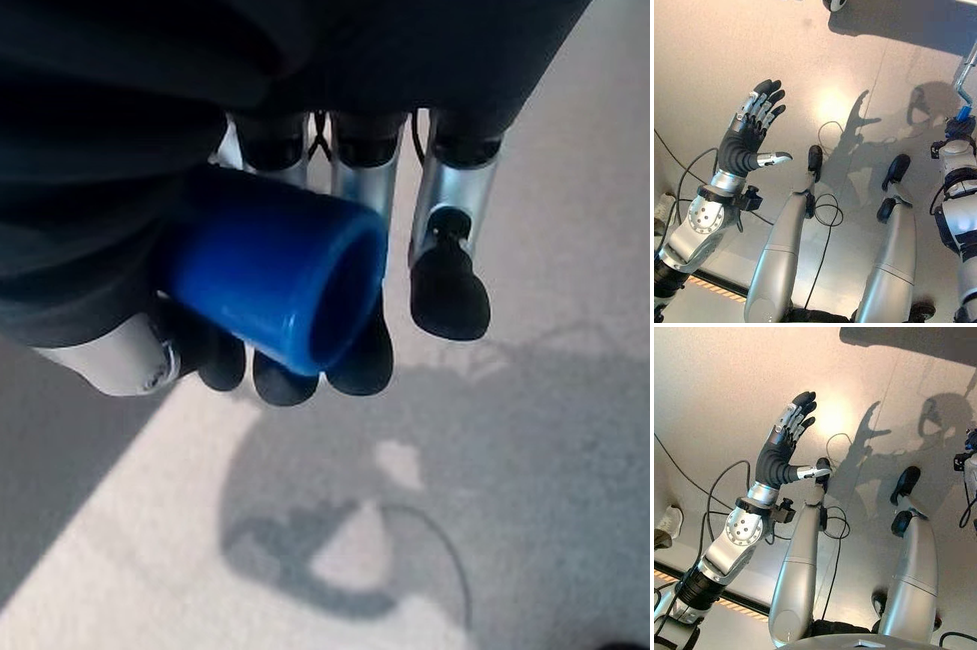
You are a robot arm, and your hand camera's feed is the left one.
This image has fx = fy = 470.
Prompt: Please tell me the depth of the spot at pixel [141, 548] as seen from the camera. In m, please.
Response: around 0.396 m

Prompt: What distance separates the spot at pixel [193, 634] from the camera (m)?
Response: around 0.362 m

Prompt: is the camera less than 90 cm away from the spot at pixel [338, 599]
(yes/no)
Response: yes

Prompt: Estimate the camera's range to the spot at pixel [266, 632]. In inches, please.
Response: around 14.2 in

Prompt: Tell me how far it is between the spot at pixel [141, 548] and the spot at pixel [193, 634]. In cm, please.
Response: around 8.3 cm

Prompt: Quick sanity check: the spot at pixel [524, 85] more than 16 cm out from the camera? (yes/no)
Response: no

